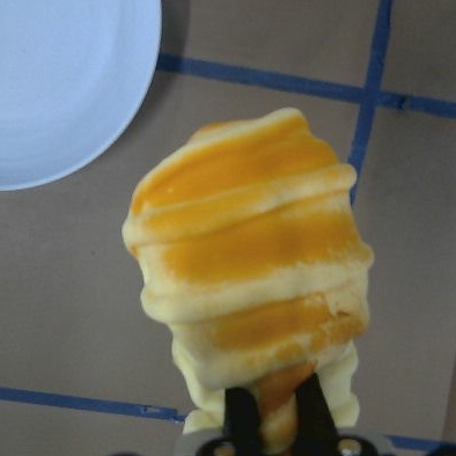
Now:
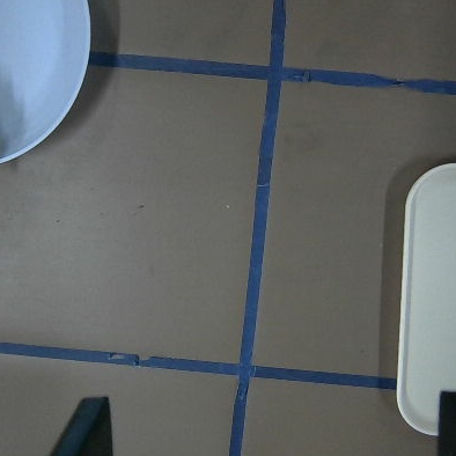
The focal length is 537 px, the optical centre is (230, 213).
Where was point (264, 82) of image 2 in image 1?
[356, 107]
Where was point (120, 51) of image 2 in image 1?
[187, 55]
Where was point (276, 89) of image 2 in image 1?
[368, 116]
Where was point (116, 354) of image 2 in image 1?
[151, 408]
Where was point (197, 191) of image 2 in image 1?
hidden
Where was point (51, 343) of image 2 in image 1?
[74, 391]
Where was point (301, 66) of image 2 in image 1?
[401, 91]
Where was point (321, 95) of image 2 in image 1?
[420, 127]
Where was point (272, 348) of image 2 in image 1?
hidden
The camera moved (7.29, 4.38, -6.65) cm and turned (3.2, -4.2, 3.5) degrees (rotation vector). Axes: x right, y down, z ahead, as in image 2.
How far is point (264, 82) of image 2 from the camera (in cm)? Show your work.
In image 1: (356, 107)
Lens distortion: small
Without the rotation = (356, 107) rotated by (-3.2, 4.2, -3.5) degrees = (391, 127)
Shift in x = 391 - 264 = 127 px
Pixels from centre = 391 - 230 = 161 px
Depth = (focal length · move right - pixels from centre · move ahead) / shift = (537 · 7.29 - 161 · (-6.65)) / 127 = (3914.73 - (-1070.65)) / 127 = 4985.38 / 127 = 39.3 cm
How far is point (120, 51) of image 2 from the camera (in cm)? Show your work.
In image 1: (187, 55)
Lens distortion: small
Without the rotation = (187, 55) rotated by (-3.2, 4.2, -3.5) degrees = (218, 89)
Shift in x = 218 - 120 = 98 px
Pixels from centre = 218 - 230 = -12 px
Depth = (focal length · move right - pixels from centre · move ahead) / shift = (537 · 7.29 - (-12) · (-6.65)) / 98 = (3914.73 - 79.8) / 98 = 3834.93 / 98 = 39.1 cm
